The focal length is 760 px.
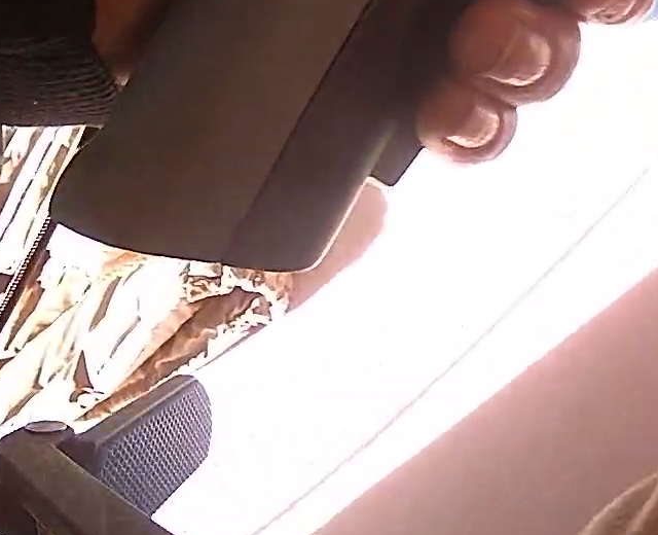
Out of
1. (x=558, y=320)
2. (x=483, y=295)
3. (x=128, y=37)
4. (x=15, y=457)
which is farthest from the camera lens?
(x=483, y=295)

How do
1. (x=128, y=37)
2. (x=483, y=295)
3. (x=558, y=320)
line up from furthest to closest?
(x=483, y=295) > (x=558, y=320) > (x=128, y=37)

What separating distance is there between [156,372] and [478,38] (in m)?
0.204

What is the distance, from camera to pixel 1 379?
1.119 ft

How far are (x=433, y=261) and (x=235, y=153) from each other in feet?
0.465

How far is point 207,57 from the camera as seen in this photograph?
107 millimetres

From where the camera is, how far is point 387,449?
204 millimetres

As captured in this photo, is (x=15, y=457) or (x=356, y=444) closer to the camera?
(x=15, y=457)

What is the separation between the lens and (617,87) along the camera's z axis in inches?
9.58

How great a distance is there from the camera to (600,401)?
0.171 meters

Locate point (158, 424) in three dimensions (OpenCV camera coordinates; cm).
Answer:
(-2.6, 2.4, 11.5)

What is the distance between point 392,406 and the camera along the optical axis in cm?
21.4

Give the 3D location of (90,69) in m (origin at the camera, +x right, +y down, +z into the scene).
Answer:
(-0.040, -0.031, 0.118)

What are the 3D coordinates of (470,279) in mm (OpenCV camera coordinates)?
(42, 4, 228)

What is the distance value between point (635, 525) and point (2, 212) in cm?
42.7

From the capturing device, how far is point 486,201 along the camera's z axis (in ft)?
0.815

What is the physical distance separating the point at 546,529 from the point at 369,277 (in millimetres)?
121

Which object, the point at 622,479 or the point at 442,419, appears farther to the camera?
the point at 442,419

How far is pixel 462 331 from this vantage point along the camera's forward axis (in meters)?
0.216

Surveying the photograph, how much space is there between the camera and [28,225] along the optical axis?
411 millimetres

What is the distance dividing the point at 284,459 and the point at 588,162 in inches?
5.15

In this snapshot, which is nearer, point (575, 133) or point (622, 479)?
point (622, 479)
